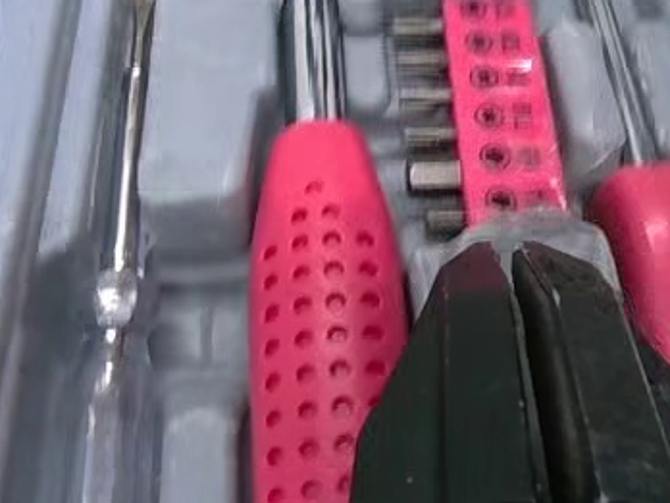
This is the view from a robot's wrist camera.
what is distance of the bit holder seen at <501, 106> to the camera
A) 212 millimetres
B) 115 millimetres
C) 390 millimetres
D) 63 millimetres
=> B
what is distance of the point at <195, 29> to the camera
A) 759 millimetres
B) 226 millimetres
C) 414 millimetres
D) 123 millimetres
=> D
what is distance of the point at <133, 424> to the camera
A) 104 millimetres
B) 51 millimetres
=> A
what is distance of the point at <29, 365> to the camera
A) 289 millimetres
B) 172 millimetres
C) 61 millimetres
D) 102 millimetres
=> D
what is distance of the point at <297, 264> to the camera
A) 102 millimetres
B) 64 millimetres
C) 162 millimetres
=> A
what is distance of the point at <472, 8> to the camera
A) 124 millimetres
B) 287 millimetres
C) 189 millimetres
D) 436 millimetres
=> A
